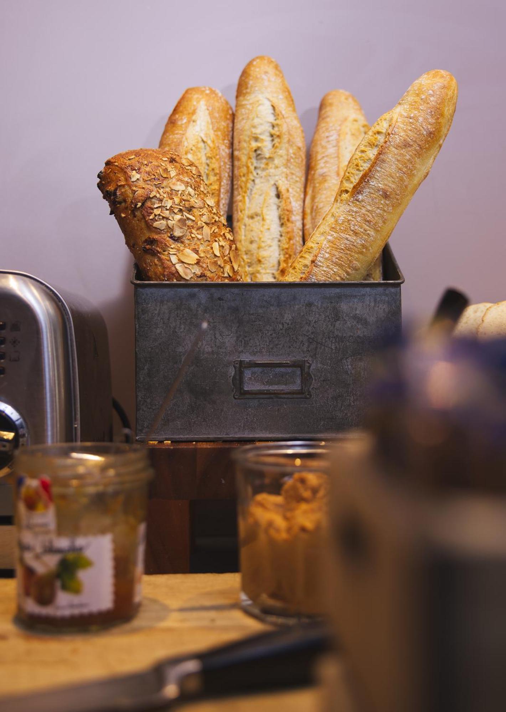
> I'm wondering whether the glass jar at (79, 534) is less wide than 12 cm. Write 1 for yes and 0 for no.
1
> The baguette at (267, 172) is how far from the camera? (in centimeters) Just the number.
105.4
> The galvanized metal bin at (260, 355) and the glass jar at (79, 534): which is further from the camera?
galvanized metal bin
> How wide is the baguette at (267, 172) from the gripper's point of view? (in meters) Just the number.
0.071
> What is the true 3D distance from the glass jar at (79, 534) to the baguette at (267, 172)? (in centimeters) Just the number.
55.8
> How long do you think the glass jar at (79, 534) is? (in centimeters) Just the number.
11.1
